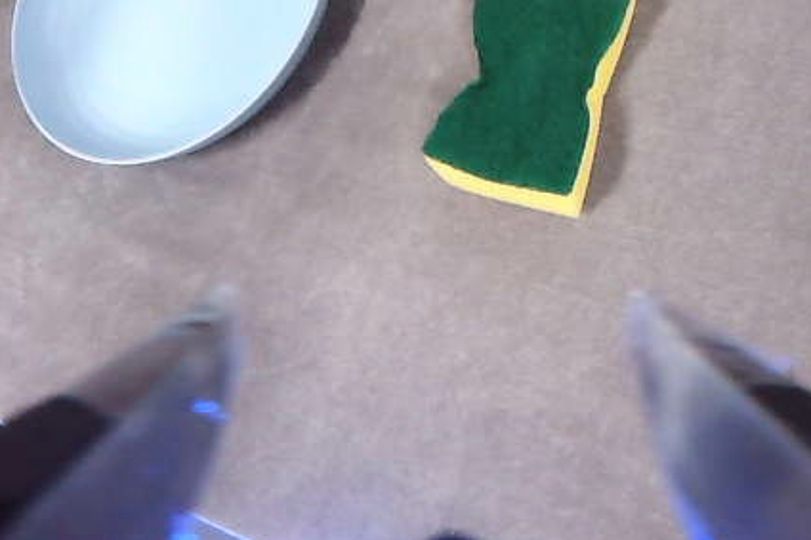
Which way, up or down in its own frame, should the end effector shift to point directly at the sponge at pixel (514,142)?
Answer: down
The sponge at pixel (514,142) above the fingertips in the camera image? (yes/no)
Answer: yes
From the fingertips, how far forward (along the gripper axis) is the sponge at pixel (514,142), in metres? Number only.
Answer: 0.201
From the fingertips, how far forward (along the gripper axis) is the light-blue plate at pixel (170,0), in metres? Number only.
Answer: 0.351
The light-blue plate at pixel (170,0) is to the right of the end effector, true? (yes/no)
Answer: no
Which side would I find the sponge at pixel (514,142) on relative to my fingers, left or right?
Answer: right
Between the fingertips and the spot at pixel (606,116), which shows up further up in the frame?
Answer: the spot at pixel (606,116)
